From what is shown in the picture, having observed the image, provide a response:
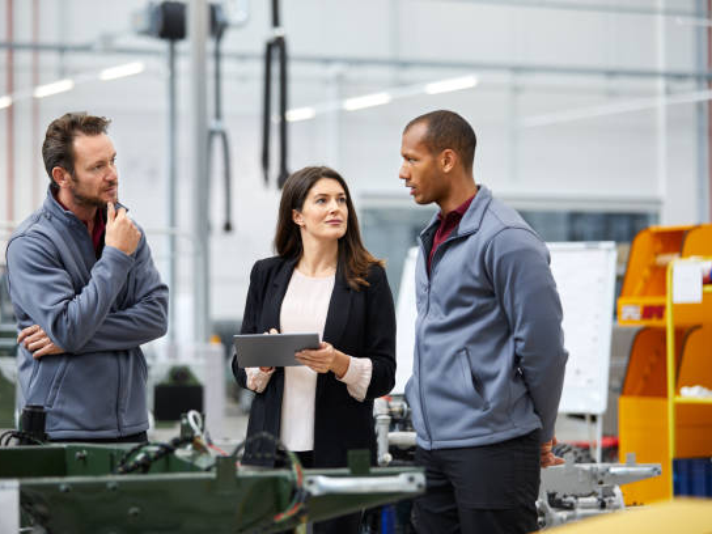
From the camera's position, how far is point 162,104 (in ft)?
61.9

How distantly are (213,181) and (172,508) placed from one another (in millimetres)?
15432

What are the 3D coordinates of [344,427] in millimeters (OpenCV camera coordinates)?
(-27, 386, 4558)

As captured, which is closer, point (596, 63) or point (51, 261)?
point (51, 261)

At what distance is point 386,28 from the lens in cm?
1984

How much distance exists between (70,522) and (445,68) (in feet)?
56.0

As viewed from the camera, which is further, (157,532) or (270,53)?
(270,53)

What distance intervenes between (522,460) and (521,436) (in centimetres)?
5

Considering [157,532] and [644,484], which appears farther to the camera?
[644,484]

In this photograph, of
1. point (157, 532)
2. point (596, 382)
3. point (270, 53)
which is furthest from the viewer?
point (270, 53)

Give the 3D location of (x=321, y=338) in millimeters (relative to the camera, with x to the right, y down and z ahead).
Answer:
(-85, 175, 4640)

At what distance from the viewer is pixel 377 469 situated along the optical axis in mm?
3354

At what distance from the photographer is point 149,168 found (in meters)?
18.6

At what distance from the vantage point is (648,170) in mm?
20733

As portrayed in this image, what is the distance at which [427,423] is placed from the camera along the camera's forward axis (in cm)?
429

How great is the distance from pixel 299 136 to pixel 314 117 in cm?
28

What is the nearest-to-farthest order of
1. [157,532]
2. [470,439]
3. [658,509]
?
[658,509]
[157,532]
[470,439]

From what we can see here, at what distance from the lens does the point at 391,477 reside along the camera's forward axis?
3313 mm

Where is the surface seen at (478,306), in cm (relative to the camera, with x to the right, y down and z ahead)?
(27, 9, 416)

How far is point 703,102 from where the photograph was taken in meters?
20.9

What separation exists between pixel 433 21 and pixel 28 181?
4.77m

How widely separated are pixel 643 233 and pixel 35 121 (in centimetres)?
1104

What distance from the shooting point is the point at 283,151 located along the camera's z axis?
30.4 feet
